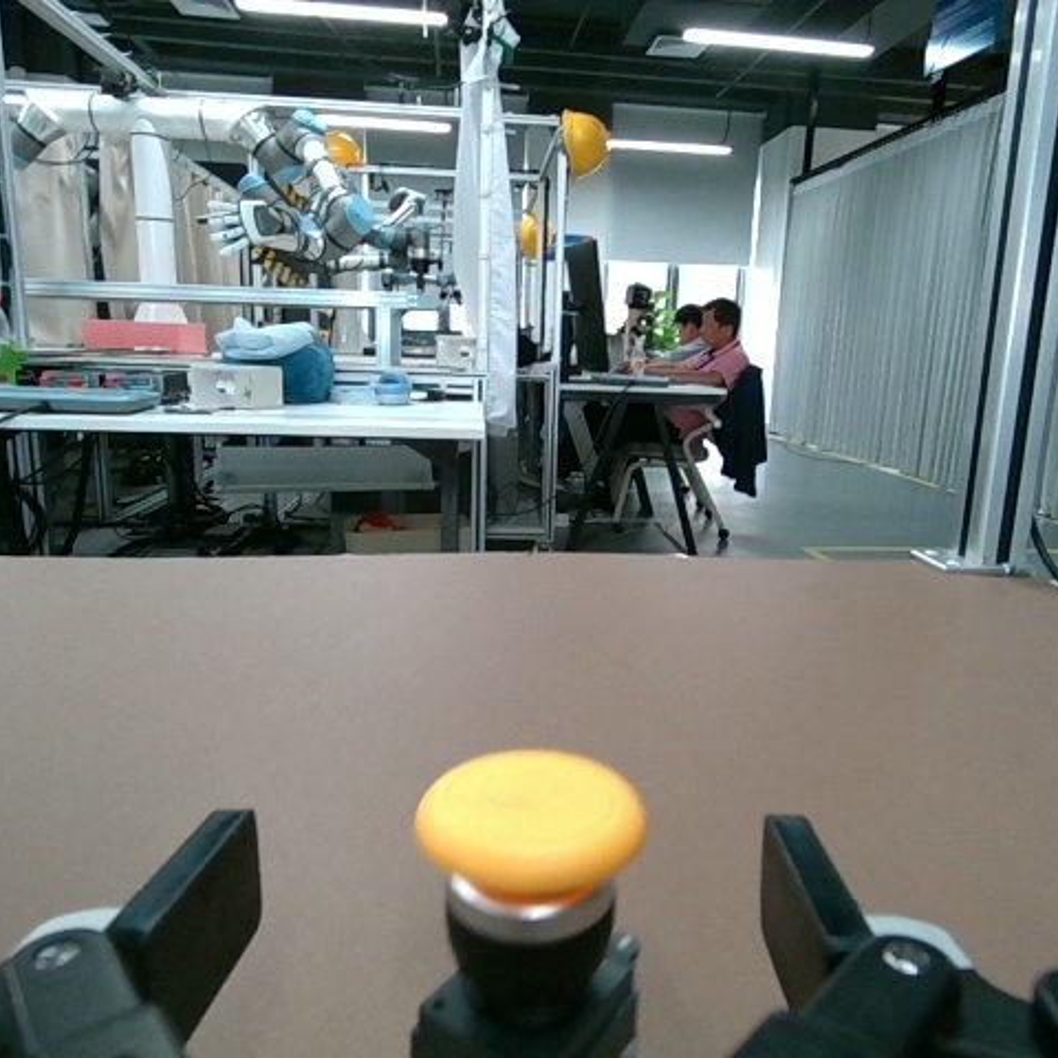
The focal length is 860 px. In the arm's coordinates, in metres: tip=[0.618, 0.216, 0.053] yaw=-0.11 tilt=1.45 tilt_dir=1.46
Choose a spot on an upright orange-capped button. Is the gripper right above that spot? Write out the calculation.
Upright orange-capped button: pixel (532, 884)
Going straight down, the gripper lands: below the image
Error right in the image: about 0.005 m
Error up in the image: about -0.037 m (measured in the arm's xy plane; from this camera angle, the point appears above the landing spot)
Image right, in the arm's axes = (cos(yaw), sin(yaw)) = (cos(-0.11), sin(-0.11)) = (0.994, -0.110)
Image up, in the arm's axes = (-sin(yaw), cos(yaw)) = (0.110, 0.994)
Move = error right * image right + error up * image up = 0.005 * (0.994, -0.110) + (-0.037) * (0.110, 0.994) = (0.001, -0.037) m
Target = tip + move = (0.618, 0.216) + (0.001, -0.037) = (0.619, 0.179) m
Length of the move = sqrt(0.001^2 + (-0.037)^2) = 0.037 m
Lined up (within 0.02 m)? 0.037 >= 0.02, so no
